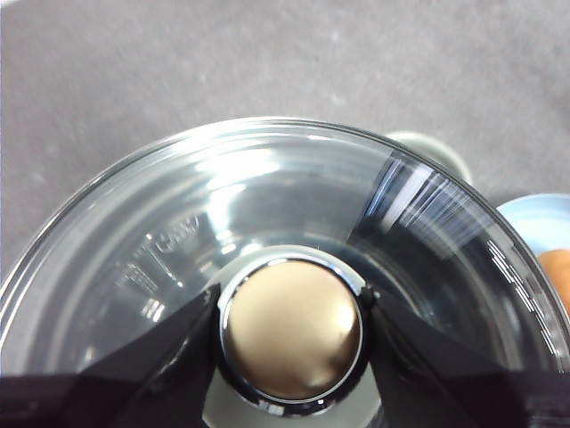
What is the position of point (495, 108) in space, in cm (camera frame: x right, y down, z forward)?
(21.2, -11.0, 42.2)

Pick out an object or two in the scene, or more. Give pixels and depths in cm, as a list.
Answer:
- knob (291, 329): 10.4 cm

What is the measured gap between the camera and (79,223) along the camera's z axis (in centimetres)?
17.6

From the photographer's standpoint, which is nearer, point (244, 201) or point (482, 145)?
point (244, 201)

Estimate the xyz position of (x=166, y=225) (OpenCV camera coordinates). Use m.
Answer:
(-0.062, 0.005, 0.200)

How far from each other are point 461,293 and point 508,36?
41.0 cm

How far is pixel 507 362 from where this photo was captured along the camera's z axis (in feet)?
0.570

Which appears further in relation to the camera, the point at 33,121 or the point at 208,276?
the point at 33,121

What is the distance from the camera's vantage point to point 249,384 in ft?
0.332

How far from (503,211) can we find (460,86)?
15.7 centimetres

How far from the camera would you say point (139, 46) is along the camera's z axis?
44.8cm

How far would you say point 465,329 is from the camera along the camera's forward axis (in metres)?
0.188

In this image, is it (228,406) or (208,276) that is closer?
(228,406)

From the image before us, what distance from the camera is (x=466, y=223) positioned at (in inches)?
7.31

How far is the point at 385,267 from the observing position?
0.684 ft

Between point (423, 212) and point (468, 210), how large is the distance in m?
0.019

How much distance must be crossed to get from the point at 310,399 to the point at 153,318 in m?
0.133

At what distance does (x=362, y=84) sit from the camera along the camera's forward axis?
43.3cm
